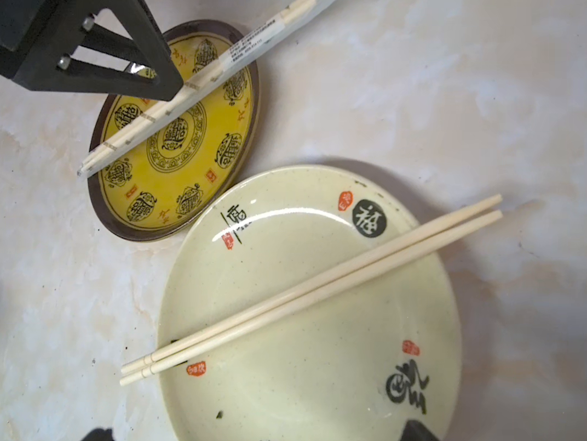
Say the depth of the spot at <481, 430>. Approximately 145 mm.
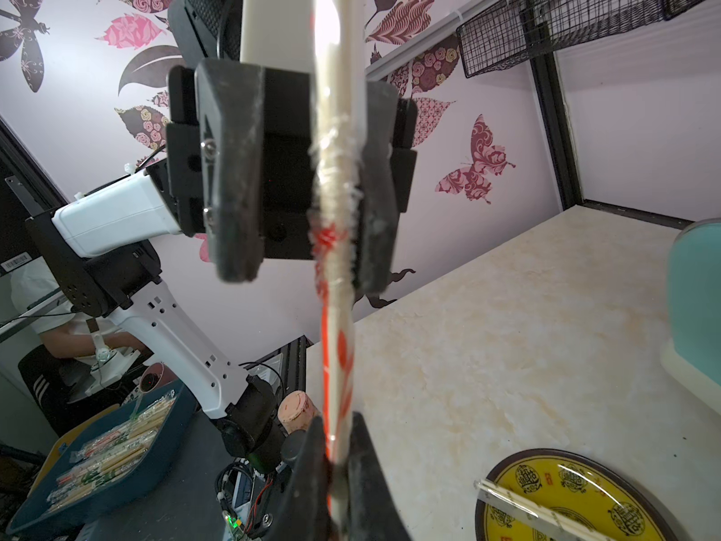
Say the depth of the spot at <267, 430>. Approximately 459 mm.
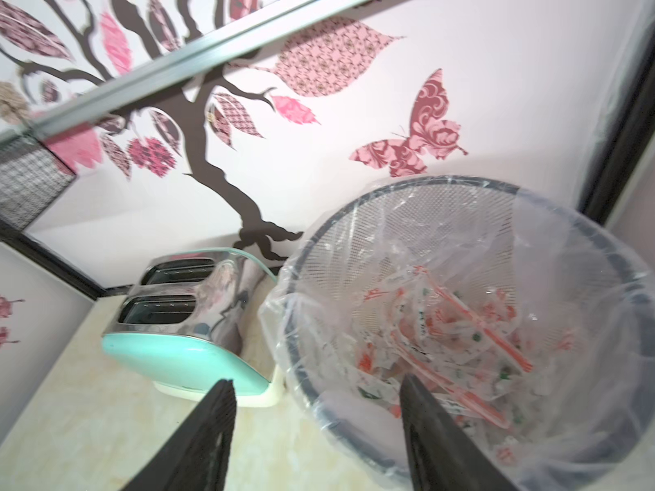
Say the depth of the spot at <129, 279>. Approximately 781 mm.
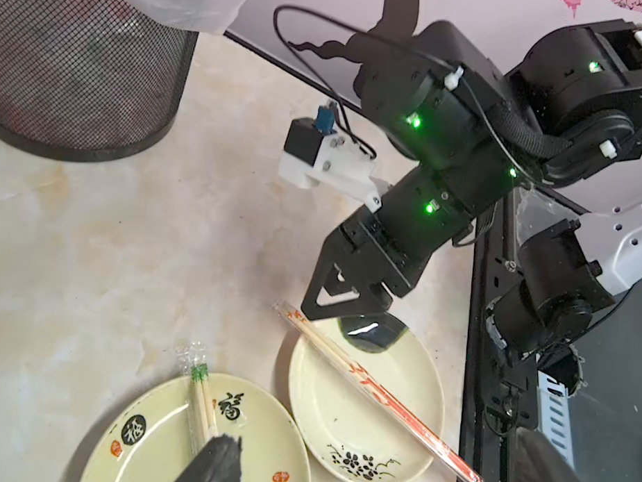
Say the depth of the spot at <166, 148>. Approximately 513 mm.
